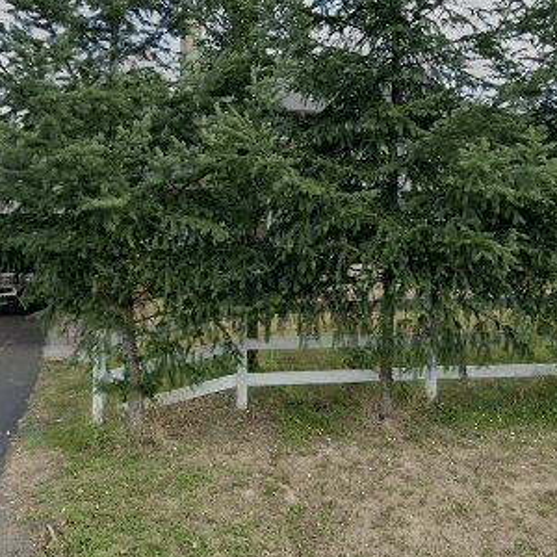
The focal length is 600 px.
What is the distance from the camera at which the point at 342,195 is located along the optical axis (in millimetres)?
5378

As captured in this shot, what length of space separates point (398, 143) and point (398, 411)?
3032 millimetres

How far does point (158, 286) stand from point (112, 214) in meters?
1.09

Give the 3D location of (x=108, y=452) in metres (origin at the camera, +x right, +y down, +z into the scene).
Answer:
(-1.72, 1.72, 6.46)

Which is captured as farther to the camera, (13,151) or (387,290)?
(387,290)

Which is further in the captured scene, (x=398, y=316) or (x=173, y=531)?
(x=398, y=316)

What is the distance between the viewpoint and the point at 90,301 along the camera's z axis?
6.05 metres

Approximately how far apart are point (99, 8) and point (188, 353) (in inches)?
141

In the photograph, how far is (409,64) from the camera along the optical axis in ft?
19.1

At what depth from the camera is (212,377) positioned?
738cm

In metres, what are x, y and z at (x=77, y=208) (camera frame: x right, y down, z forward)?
(-1.73, -0.62, 5.21)

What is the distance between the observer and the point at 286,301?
627 cm

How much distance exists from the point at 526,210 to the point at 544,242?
15.3 inches

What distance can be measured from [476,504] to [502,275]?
2.04 m

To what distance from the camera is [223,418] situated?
7.02m

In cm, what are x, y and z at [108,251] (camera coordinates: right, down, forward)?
(-160, -28, 578)

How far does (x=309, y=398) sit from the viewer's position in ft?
24.3

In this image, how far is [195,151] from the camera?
5.22 m

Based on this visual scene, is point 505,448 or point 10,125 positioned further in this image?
point 505,448

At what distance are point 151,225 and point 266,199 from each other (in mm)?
1120

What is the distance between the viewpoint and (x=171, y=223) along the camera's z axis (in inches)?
216
